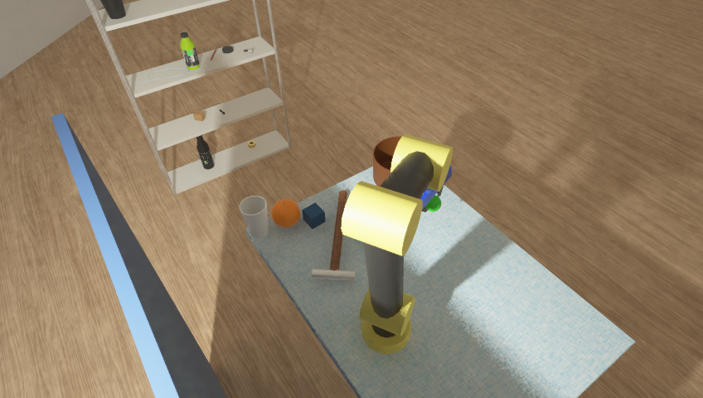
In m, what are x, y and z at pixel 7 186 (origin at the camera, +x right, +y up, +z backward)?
(-1.830, 0.064, -2.339)

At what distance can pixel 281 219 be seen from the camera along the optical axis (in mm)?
1213

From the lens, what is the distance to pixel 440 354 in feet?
3.262

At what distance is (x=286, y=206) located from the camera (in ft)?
3.995

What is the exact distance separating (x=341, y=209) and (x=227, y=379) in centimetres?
83.3

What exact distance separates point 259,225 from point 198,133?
3.728 ft

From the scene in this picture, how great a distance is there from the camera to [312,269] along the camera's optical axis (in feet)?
3.715

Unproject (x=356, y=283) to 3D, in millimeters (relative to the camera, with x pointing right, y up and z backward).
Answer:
(14, -216, -1129)

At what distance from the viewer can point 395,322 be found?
2.989 feet

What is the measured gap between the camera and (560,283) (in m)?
1.119

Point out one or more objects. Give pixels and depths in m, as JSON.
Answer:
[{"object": "cup", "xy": [258, 220], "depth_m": 1.173}, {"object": "cube", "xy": [313, 215], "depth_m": 1.230}, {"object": "hammer", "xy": [336, 249], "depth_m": 1.172}]

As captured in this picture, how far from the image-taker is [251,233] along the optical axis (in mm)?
1227

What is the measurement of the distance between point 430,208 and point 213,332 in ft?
3.634

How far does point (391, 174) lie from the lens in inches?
28.89

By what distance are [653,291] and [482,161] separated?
995 millimetres

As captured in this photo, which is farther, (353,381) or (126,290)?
(353,381)

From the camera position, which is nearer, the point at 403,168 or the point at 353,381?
the point at 403,168

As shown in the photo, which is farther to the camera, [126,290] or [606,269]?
[606,269]
